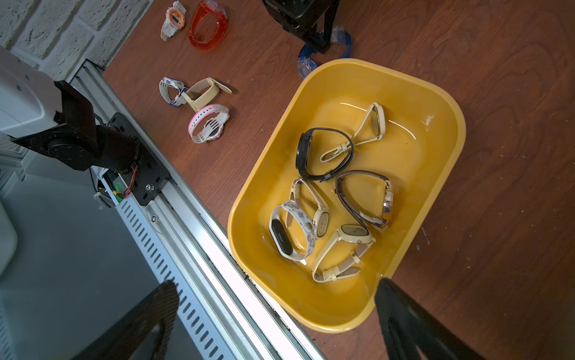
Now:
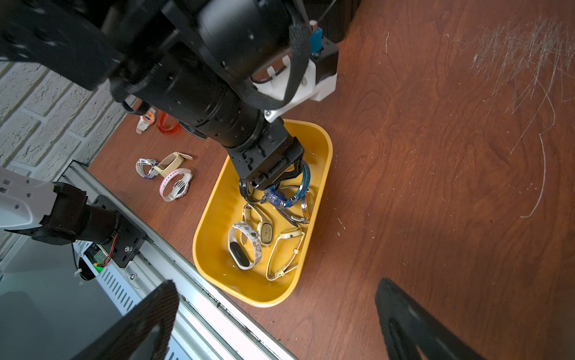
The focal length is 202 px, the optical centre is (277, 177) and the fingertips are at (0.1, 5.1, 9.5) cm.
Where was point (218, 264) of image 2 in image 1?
[252, 241]
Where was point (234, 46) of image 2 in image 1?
out of view
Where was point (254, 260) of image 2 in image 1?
[302, 252]
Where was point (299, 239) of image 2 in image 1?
[365, 245]
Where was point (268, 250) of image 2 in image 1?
[319, 243]
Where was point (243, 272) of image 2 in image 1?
[283, 261]
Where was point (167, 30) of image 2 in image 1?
out of view
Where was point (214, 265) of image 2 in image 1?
[248, 242]
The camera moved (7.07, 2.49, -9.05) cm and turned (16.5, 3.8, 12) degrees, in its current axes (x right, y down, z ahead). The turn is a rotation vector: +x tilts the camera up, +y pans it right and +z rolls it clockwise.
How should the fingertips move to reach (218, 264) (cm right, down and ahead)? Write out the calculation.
Same point in image 1: (252, 241)
Lens distortion: small
Without the rotation = (252, 241) rotated by (-16.5, -3.8, -12) degrees = (256, 321)
Shift in y = 321 - 264 = 57 px
Pixels from centre = 321 - 177 = 144 px
Depth = (focal length · move down - pixels from centre · move ahead) / shift = (202 · 2.49 - 144 · (-9.05)) / 57 = (502.98 - (-1303.2)) / 57 = 1806.18 / 57 = 31.7 cm
Right of the camera ≈ -9.3 cm
Down from the camera ≈ 12.8 cm
Offset = (right, down, depth) - fingertips = (-9.3, 12.8, 31.7) - (0.1, 5.1, 9.5) = (-9.4, 7.7, 22.2) cm
Between the fingers? no
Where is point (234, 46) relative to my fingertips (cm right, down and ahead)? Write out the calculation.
Same point in image 1: out of view, so can't triangulate
Depth by eye ≈ 11.6 cm
Right of the camera ≈ -2.5 cm
Down from the camera ≈ -7.0 cm
Offset = (right, down, depth) - fingertips = (-2.5, -7.0, 11.6) - (0.1, 5.1, 9.5) = (-2.6, -12.1, 2.1) cm
Between the fingers? no
